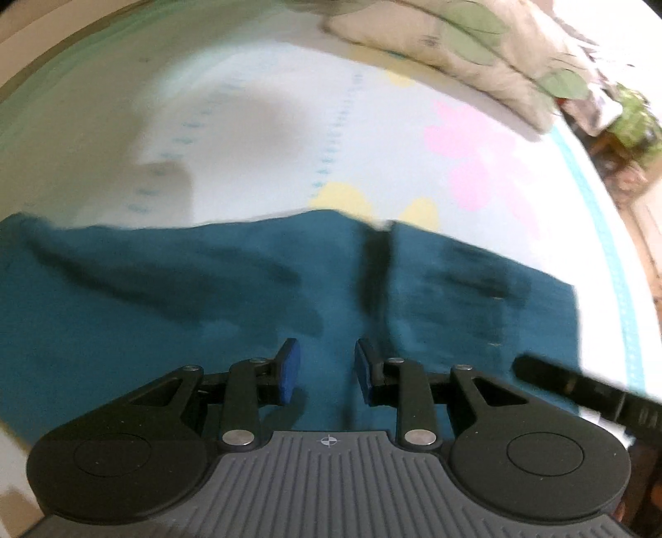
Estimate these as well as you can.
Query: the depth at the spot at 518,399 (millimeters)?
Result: The depth is 73 millimeters.
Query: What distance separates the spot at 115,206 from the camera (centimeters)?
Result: Looks like 21.2 centimeters.
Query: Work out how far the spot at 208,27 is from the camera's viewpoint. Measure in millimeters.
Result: Looks like 414 millimeters.
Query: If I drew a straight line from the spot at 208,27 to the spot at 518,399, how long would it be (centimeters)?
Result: Just about 68.6 centimeters.
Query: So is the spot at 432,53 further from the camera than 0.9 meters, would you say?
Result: No.
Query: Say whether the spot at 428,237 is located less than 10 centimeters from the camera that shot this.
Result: No.
